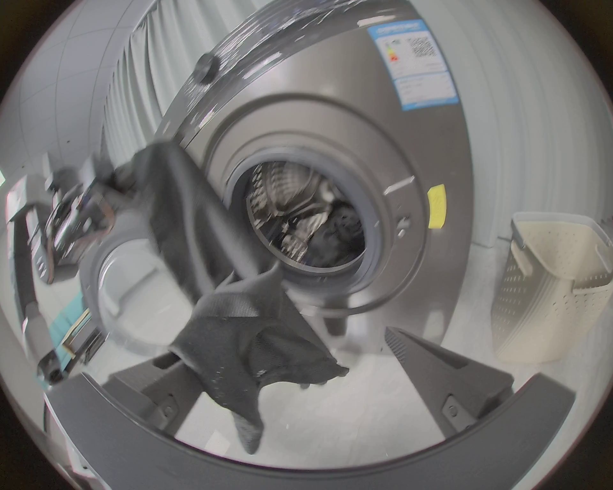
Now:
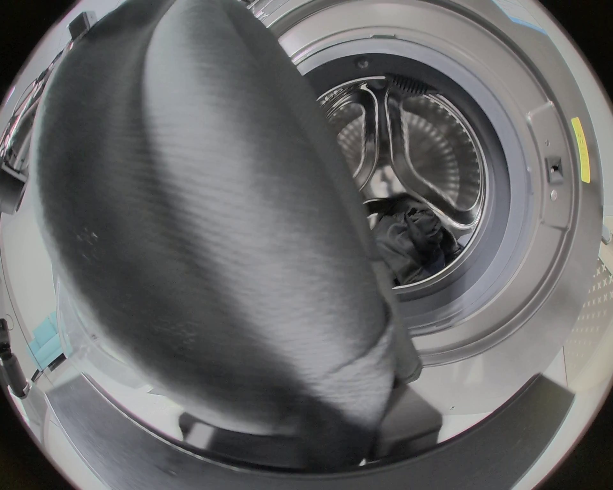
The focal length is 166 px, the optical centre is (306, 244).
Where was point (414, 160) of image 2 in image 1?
hidden
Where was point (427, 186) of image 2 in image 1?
hidden
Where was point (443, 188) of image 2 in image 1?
hidden
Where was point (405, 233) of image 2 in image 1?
[335, 234]
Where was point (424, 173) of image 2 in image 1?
hidden
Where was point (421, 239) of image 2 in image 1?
[347, 237]
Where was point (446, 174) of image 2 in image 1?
hidden
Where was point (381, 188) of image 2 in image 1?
[328, 195]
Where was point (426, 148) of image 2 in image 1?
hidden
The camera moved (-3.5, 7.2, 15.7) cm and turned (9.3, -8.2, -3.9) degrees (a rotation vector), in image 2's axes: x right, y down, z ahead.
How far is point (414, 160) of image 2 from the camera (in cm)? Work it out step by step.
Same point in image 1: hidden, so can't triangulate
Depth by eye ≈ 31.9 cm
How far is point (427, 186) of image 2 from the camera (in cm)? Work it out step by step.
Same point in image 1: hidden, so can't triangulate
Depth by eye ≈ 31.8 cm
